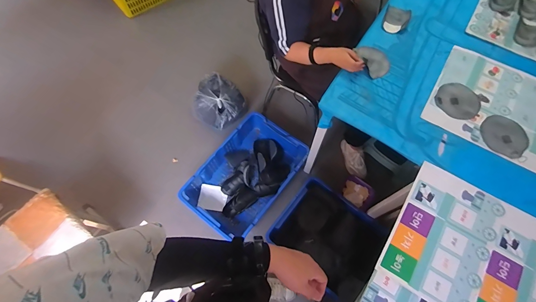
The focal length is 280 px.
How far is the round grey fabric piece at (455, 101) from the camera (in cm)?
100.7
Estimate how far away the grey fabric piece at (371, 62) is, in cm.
106.5
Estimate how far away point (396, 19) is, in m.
1.130
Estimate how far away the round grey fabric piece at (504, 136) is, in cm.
95.5
